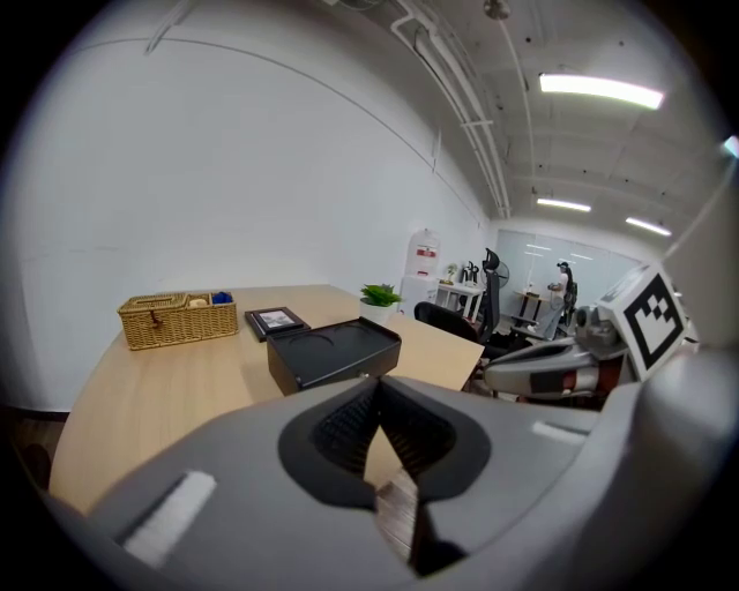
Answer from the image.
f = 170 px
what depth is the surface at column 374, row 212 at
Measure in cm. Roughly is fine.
~133 cm

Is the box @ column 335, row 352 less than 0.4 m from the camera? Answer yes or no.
yes

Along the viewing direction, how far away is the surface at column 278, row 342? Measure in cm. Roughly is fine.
~29 cm

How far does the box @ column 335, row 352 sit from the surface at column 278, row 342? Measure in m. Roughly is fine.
~0.11 m

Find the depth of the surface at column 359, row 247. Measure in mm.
~1322 mm

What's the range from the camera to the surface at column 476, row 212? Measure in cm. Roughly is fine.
~309 cm

